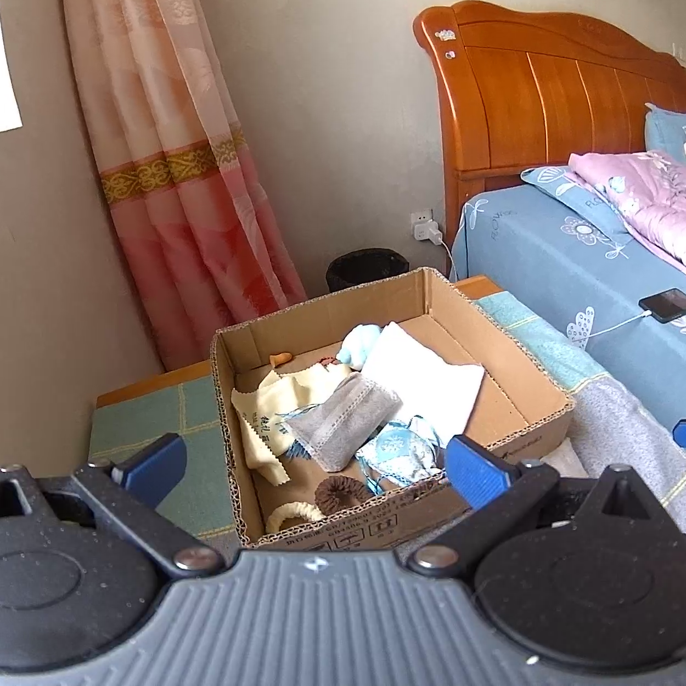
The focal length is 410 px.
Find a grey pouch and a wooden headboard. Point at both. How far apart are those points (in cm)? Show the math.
Grey pouch: at (334, 429), depth: about 32.7 cm
Wooden headboard: at (532, 87), depth: about 98.9 cm
Offset across the image: about 111.7 cm
Depth offset = 98.9 - 32.7 = 66.2 cm
Distance = sqrt(offset across the image^2 + depth offset^2) = sqrt(111.7^2 + 66.2^2) = 129.8 cm
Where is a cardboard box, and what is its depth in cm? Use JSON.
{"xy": [519, 417], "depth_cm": 33.0}
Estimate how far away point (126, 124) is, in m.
0.62
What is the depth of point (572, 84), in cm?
100.2
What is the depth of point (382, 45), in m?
0.98
